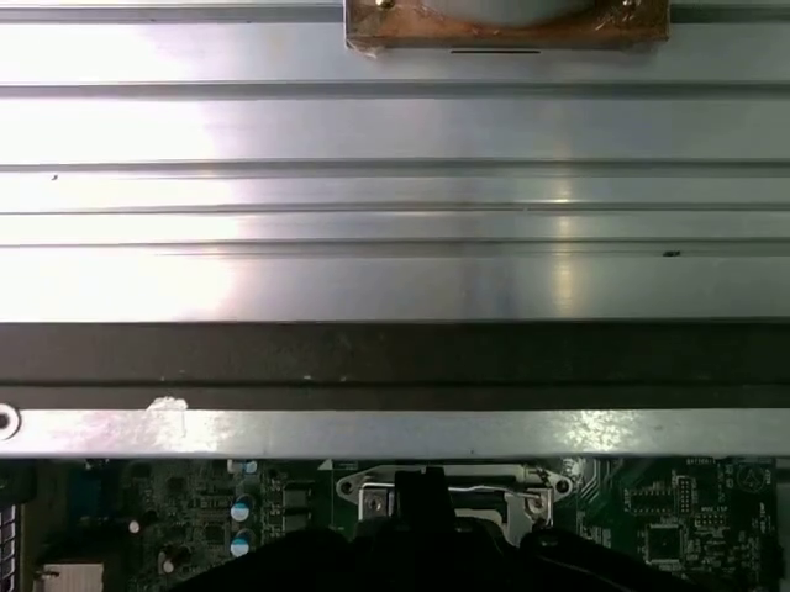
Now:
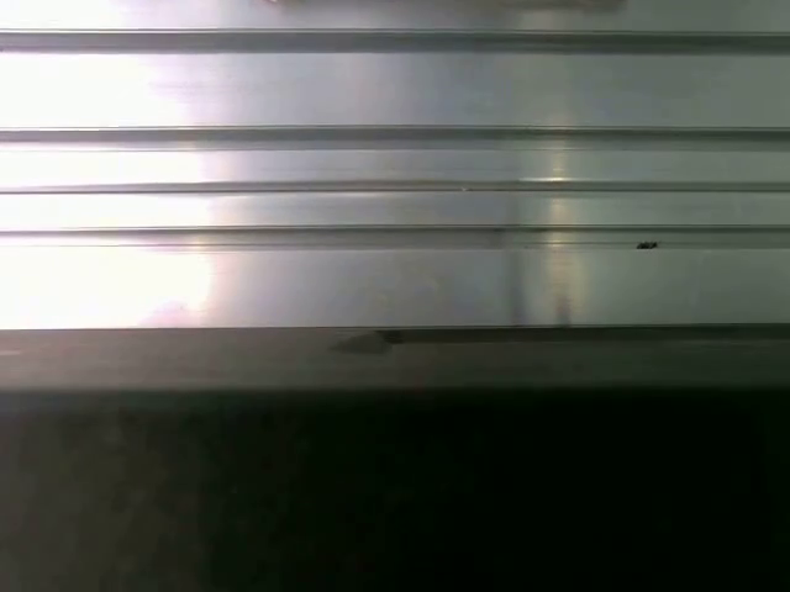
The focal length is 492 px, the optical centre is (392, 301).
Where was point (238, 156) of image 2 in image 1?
[346, 182]
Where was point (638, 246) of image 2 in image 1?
[664, 254]
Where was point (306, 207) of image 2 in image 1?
[398, 223]
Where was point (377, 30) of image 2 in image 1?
[456, 81]
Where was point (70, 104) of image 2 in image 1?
[211, 141]
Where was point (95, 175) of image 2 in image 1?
[230, 198]
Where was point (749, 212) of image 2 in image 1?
[755, 226]
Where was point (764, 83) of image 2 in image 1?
[767, 123]
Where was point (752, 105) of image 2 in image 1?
[757, 141]
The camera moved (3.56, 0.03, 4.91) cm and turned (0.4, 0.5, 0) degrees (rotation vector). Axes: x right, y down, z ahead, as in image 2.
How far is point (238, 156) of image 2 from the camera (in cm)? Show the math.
Same point in image 1: (346, 182)
Lens distortion: small
With the camera's turn undone = (346, 182) rotated by (-0.4, -0.5, 0) degrees = (342, 186)
Parallax in x = 342 − 238 = 104 px
Pixels from centre = 342 − 392 = -50 px
Depth = (focal length × move right − pixels from centre × move ahead) / parallax = (492 × 3.56 − (-50) × 4.91) / 104 = (1751.52 − (-245.5)) / 104 = 1997.02 / 104 = 19.2 cm
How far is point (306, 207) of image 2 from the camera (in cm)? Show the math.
Same point in image 1: (398, 223)
Lens distortion: small
With the camera's turn undone = (398, 223) rotated by (-0.4, -0.5, 0) degrees = (394, 227)
Parallax in x = 394 − 306 = 88 px
Pixels from centre = 394 − 392 = 2 px
Depth = (focal length × move right − pixels from centre × move ahead) / parallax = (492 × 3.56 − 2 × 4.91) / 88 = (1751.52 − 9.82) / 88 = 1741.7 / 88 = 19.8 cm
